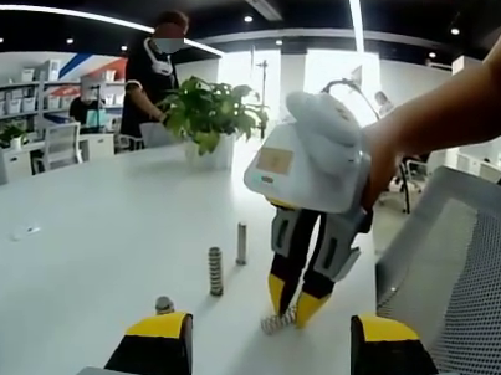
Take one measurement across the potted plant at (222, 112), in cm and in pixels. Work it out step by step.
Actual size ~ 25.7 cm
Edges: (184, 138), (248, 96)
Size in the image = sqrt((248 - 184)**2 + (138 - 96)**2) = 77 px
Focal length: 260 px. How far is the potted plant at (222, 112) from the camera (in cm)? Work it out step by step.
Distance = focal length * actual size / size in the image = 260 * 25.7 / 77 = 86.8 cm
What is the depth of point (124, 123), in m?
1.382
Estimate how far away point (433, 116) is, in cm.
23.5
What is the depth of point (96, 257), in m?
0.313
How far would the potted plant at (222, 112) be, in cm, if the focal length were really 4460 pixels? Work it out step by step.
Distance = focal length * actual size / size in the image = 4460 * 25.7 / 77 = 1488.6 cm
